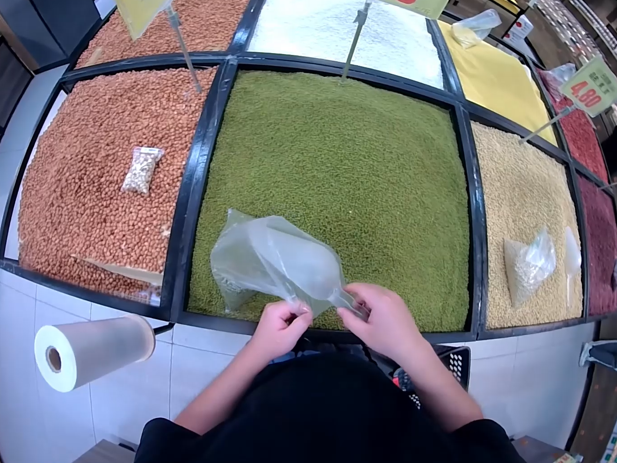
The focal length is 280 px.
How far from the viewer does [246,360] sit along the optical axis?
39.6 cm

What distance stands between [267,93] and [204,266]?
51.9 centimetres

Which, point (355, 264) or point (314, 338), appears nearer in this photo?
point (355, 264)

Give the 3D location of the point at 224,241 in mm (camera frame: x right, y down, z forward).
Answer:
(-169, 19, 538)

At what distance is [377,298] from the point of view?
1.249 feet

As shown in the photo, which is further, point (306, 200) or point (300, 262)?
point (306, 200)

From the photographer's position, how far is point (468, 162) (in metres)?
0.739

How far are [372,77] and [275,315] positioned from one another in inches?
29.11

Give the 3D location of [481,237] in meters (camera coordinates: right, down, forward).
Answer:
(0.495, 0.013, 0.682)

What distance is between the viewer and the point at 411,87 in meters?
0.778

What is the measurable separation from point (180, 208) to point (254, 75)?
0.475m

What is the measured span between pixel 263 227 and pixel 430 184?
0.530 m

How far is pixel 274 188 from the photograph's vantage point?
2.157 ft

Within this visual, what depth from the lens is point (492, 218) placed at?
73.7 centimetres

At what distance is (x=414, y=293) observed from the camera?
648 millimetres

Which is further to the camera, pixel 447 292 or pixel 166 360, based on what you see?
pixel 166 360

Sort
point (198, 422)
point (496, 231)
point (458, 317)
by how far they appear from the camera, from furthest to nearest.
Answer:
1. point (496, 231)
2. point (458, 317)
3. point (198, 422)

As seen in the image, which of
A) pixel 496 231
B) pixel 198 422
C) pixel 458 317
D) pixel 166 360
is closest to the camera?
pixel 198 422

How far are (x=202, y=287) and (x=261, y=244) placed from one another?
281 mm

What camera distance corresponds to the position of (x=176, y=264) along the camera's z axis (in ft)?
1.910

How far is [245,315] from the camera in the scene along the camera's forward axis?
23.50 inches

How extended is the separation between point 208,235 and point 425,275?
0.553 meters

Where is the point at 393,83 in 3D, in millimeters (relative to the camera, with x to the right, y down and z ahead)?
(275, -471, 764)
